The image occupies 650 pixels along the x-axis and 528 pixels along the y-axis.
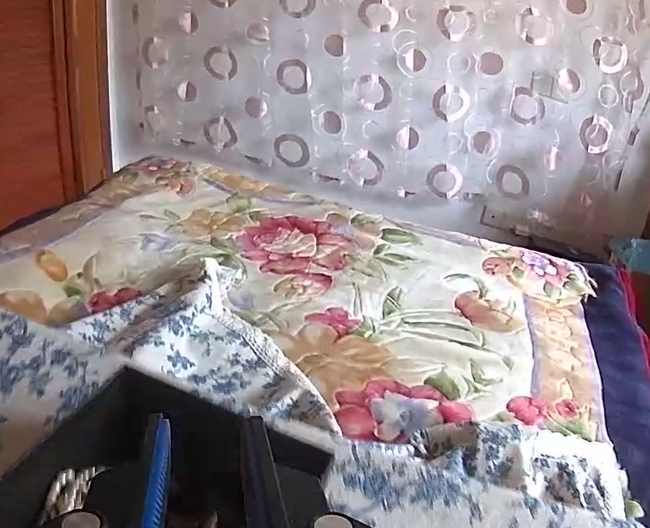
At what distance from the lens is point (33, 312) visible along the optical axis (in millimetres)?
726

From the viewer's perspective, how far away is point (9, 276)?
0.75 m

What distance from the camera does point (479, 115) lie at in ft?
6.03

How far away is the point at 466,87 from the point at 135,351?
1645 mm

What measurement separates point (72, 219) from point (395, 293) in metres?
0.75

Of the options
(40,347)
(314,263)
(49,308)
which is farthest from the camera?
(314,263)

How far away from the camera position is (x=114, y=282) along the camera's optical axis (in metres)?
0.89

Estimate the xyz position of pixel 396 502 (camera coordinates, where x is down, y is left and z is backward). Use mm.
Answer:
(137, -48, -263)

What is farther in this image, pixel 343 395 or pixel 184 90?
pixel 184 90

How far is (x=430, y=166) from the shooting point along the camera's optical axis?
1.98m

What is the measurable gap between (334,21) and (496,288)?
1261 mm

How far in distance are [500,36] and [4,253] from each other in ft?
5.91

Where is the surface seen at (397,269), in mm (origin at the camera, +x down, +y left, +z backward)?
(10, -167, -1123)

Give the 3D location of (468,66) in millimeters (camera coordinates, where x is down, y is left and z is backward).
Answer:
(-765, -592, -1761)

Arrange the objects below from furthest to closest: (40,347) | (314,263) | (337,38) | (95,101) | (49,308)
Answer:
(95,101) > (337,38) > (314,263) > (49,308) > (40,347)

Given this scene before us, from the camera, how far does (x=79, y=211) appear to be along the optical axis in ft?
3.56

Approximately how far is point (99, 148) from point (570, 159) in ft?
6.81

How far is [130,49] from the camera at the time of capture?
6.520 feet

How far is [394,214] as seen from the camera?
2100 mm

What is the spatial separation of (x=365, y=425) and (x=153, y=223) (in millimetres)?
728

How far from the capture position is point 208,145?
2138 millimetres

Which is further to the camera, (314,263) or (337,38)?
(337,38)

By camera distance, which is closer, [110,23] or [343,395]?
[343,395]
